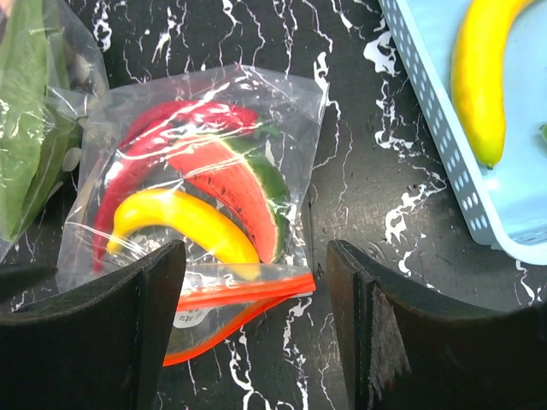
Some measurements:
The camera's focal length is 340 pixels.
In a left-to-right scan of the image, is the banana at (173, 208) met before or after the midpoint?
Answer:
before
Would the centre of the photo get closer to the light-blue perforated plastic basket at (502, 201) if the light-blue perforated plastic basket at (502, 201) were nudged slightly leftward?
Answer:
yes
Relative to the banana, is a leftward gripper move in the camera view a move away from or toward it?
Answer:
toward
